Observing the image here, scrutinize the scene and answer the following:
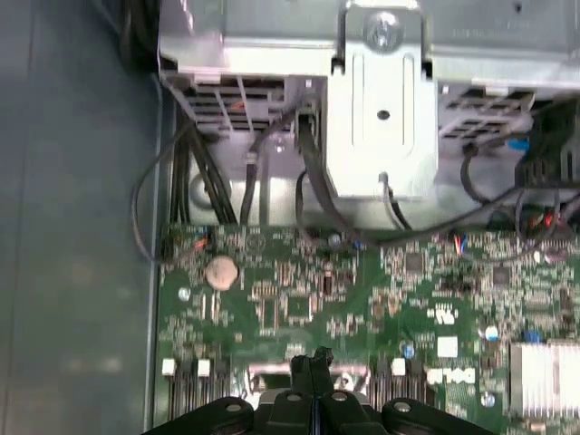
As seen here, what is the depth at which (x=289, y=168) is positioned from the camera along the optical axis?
0.248 m

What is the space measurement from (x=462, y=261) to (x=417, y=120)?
12.1cm

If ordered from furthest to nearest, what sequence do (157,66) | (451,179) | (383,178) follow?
1. (451,179)
2. (157,66)
3. (383,178)

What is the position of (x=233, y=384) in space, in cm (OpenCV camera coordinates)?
(-3.5, 10.2, 22.3)

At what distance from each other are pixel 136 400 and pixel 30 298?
117mm

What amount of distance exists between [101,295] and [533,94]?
21.9 centimetres

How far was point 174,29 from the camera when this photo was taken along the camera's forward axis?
6.03 inches

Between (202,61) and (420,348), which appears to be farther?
(420,348)

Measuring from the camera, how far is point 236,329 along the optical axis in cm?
22.7

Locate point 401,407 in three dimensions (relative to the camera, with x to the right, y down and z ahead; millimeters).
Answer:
(32, 52, 101)

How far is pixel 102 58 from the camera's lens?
0.513 ft

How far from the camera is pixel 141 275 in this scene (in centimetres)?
20.6

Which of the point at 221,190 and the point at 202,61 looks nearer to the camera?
the point at 202,61

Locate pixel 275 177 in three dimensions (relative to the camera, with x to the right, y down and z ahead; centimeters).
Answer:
(-0.9, -3.1, 24.8)

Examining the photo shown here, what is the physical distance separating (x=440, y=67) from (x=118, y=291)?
18.3cm

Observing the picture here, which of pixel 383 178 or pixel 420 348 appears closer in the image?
pixel 383 178

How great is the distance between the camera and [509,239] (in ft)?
0.773

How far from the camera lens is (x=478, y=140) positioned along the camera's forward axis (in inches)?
9.48

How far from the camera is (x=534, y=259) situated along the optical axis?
0.235 meters

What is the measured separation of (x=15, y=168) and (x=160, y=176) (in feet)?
0.410

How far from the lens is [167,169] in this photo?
242mm

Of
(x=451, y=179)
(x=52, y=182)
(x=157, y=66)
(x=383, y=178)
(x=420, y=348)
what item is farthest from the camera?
(x=451, y=179)

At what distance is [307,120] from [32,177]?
116 millimetres
